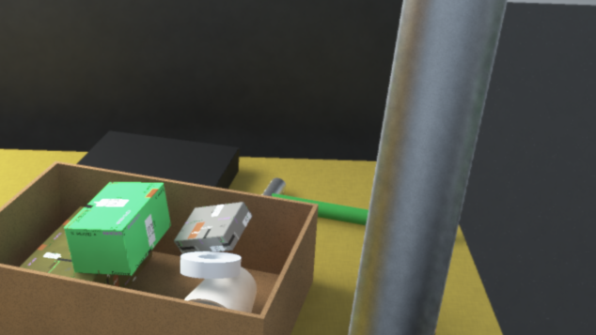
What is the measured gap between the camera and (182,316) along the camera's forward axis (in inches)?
35.68

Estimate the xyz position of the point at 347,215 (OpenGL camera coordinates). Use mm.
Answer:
(75, -73, -1293)

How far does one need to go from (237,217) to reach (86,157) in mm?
434

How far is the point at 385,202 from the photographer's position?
498mm

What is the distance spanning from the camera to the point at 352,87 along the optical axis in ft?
5.19

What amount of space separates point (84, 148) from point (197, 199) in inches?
21.98

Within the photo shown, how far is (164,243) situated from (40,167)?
1.167 ft

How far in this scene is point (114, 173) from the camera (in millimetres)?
1159

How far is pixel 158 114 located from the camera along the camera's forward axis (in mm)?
1595

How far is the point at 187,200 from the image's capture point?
114.9 centimetres

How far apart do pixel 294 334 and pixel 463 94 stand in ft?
2.13

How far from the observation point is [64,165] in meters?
1.18

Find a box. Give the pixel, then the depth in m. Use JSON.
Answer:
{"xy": [213, 228], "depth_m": 1.029}

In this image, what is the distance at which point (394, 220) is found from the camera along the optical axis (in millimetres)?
498

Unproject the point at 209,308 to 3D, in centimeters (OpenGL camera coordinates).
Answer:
(-9.4, -14.9, -89.3)
